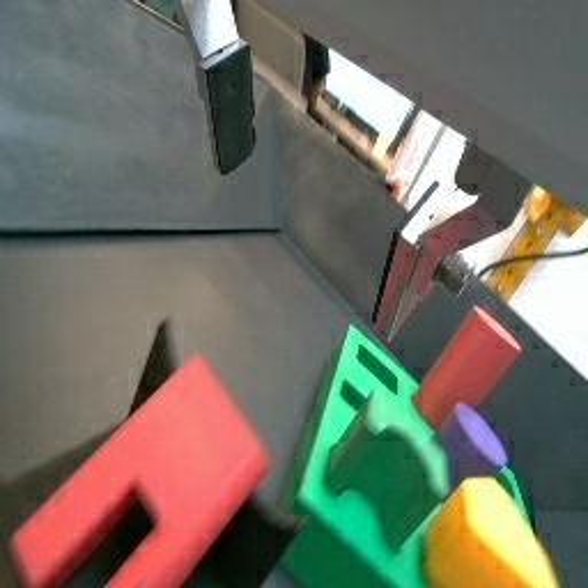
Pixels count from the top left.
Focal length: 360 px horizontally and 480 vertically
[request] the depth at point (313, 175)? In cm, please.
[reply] 63.3
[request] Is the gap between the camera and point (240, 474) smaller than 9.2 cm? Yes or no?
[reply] No.
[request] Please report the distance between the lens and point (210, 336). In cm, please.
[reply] 36.1
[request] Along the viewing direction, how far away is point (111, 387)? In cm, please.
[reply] 26.3
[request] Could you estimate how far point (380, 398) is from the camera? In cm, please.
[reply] 24.5
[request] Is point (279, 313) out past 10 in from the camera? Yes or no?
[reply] Yes.
